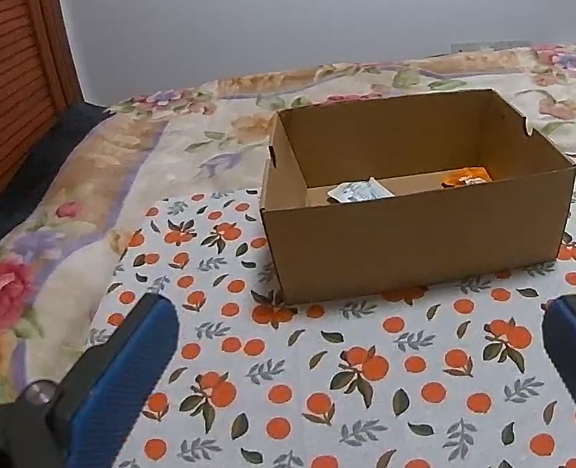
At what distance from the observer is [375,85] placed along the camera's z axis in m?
1.012

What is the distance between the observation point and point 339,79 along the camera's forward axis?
1.065 meters

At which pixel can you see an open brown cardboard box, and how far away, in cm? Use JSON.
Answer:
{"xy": [424, 249], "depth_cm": 40.8}

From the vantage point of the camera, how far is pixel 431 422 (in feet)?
1.050

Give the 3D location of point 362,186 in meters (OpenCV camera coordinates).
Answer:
(0.100, -0.063, 0.576)

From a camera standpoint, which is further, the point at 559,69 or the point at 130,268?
the point at 559,69

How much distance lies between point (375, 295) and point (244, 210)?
0.821 ft

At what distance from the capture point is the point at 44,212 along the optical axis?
0.626 m

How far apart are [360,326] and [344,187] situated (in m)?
0.234

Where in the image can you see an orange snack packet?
(468, 176)

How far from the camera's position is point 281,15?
1724mm

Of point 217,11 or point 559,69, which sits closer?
point 559,69

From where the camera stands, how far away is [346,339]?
1.343ft

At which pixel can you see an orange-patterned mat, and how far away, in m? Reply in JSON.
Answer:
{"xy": [367, 398], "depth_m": 0.353}

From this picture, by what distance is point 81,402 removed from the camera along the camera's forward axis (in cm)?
7.5

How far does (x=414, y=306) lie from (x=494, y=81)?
30.85 inches

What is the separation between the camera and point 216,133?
0.936m

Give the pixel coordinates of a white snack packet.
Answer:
(360,192)

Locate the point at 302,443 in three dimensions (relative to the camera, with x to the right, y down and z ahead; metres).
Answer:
(0.006, 0.173, 0.330)

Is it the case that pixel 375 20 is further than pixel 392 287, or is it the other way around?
pixel 375 20

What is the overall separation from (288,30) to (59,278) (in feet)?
5.252
